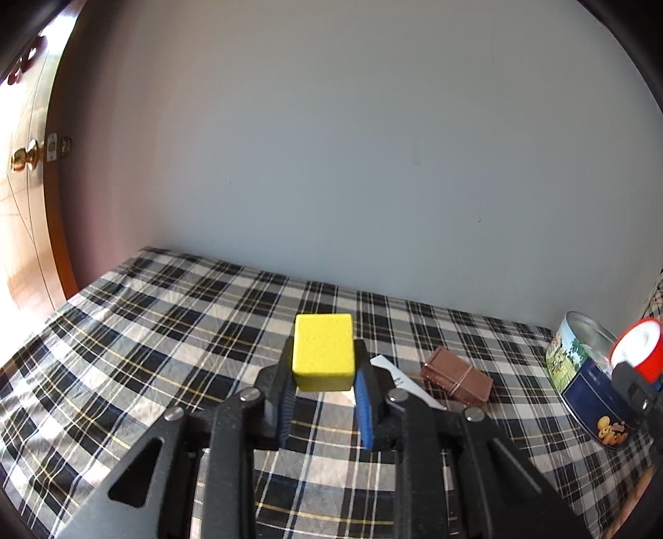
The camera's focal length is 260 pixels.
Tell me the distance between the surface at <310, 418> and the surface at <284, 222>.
About 25.8 centimetres
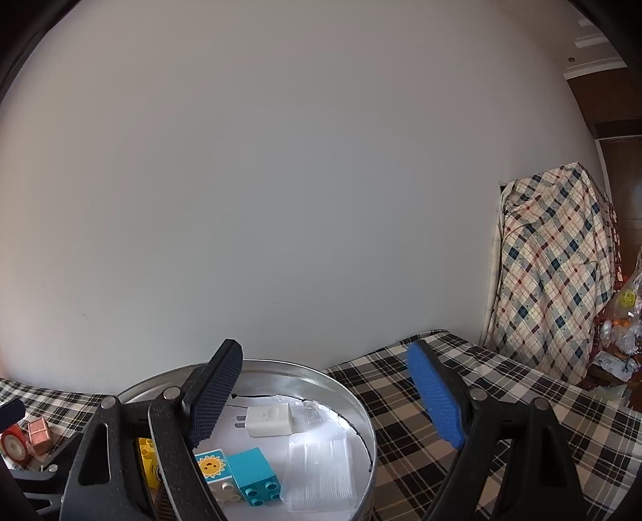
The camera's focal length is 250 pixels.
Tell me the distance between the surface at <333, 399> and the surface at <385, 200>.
About 30.4 centimetres
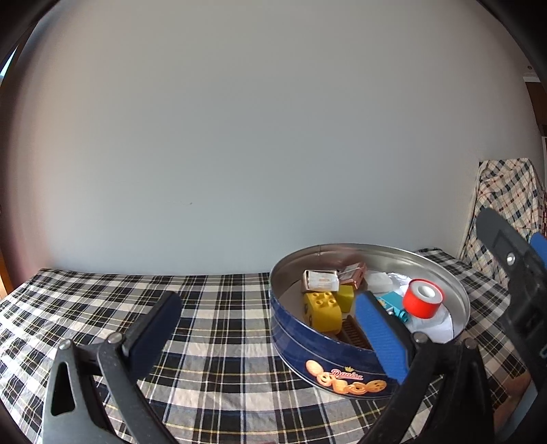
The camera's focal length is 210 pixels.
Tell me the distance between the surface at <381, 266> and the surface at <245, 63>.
About 46.3 centimetres
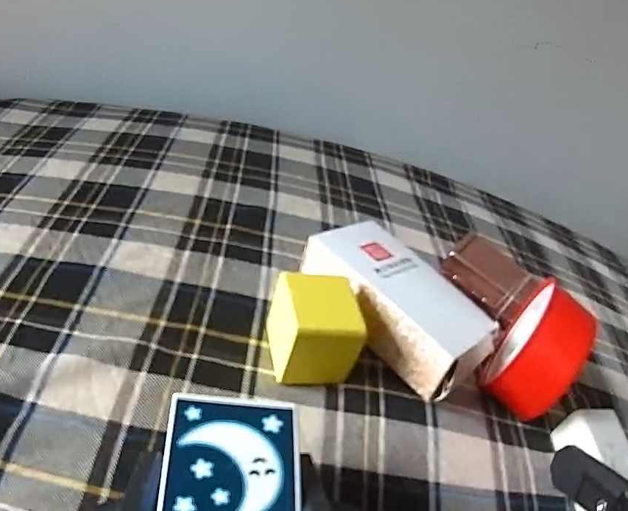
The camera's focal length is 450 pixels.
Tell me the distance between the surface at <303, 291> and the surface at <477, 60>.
About 28.1 centimetres
